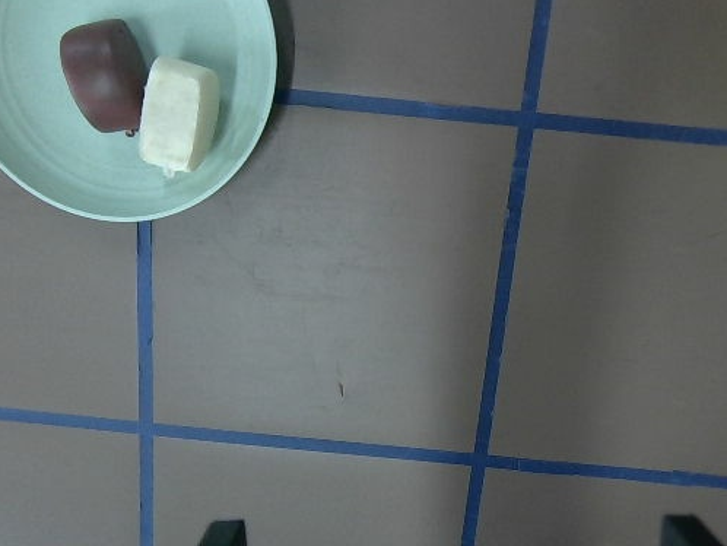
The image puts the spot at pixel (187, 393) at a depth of 19.1 inches.
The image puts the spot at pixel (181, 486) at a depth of 19.8 inches.
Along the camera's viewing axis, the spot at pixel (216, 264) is 18.1 inches out.
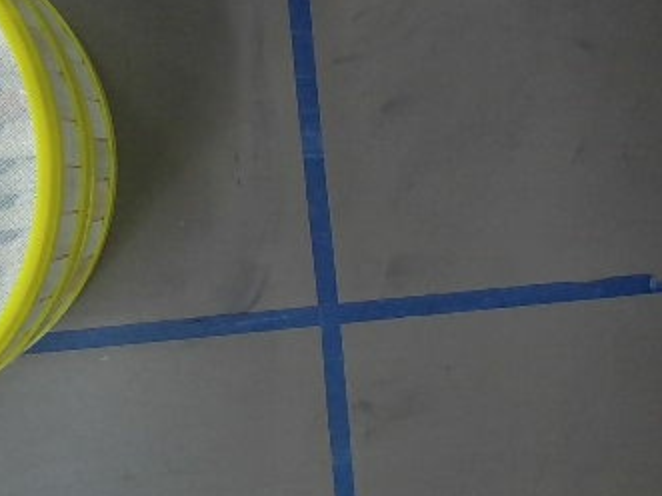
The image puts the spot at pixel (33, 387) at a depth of 17.5 inches.
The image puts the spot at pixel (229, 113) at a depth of 17.3 inches.
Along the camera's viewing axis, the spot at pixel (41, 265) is 12.6 inches out.
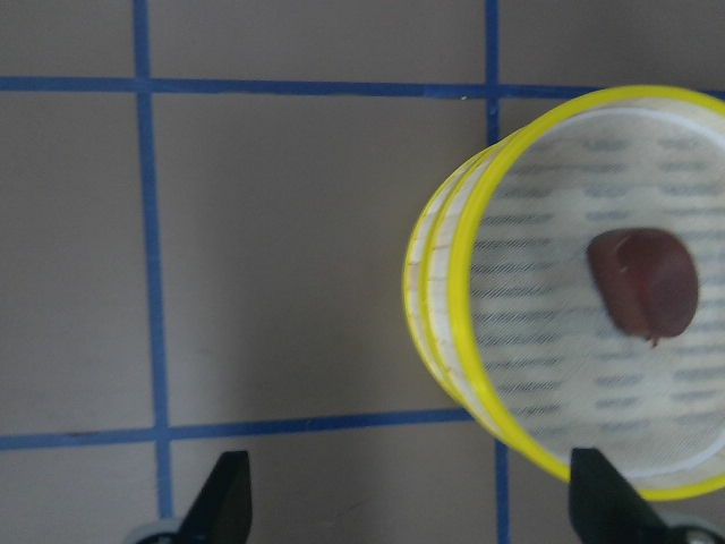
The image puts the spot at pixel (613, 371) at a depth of 12.4 inches.
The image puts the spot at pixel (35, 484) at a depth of 13.3 inches.
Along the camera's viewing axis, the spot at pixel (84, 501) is 13.5 inches out.
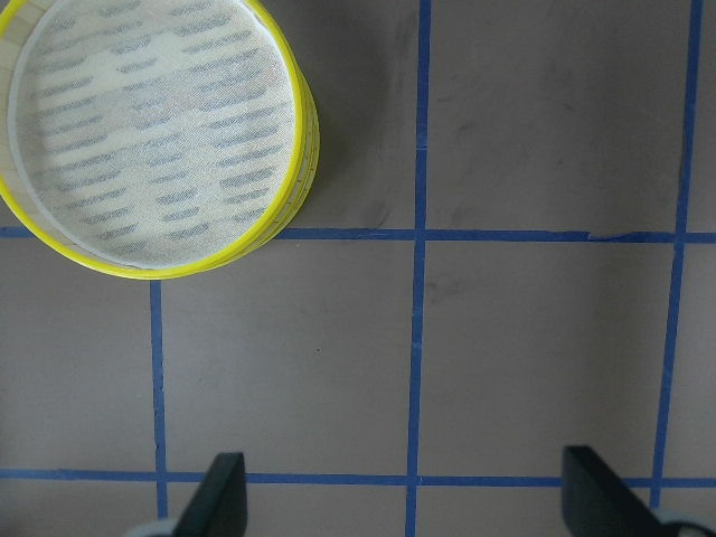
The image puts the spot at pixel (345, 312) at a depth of 19.0 inches.
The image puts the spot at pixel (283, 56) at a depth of 13.2 inches.
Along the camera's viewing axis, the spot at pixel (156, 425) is 19.6 inches out.
